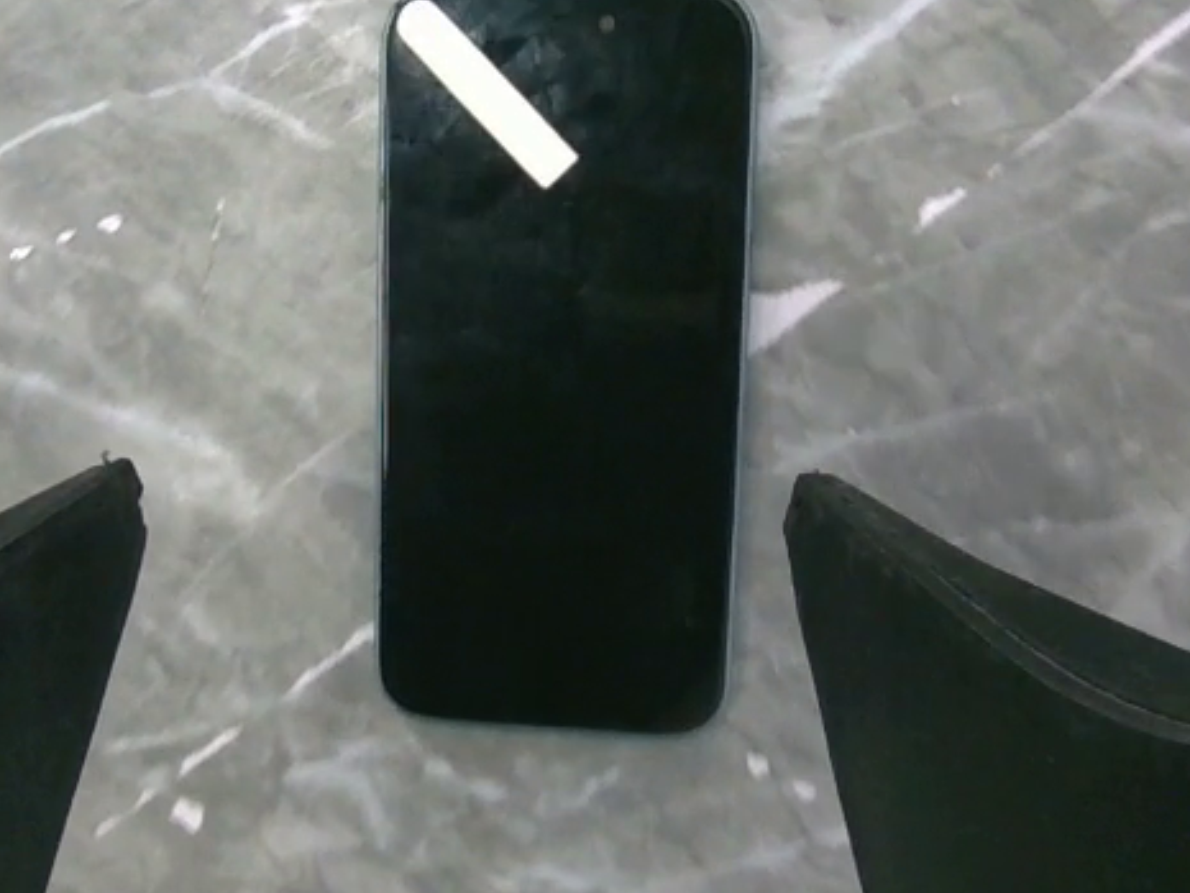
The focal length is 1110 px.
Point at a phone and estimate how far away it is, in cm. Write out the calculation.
Location: (566, 90)
Edge pixels: (383, 345), (743, 361)
Size in the image = sqrt((743 - 383)^2 + (361 - 345)^2) = 360 px
Physical size ≈ 7.1 cm
Distance from the camera = focal length * physical size / size in the image = 1110 * 7.1 / 360 = 21.9 cm
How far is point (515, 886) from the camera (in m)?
0.233
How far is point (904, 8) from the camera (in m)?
0.212
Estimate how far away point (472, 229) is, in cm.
21.6
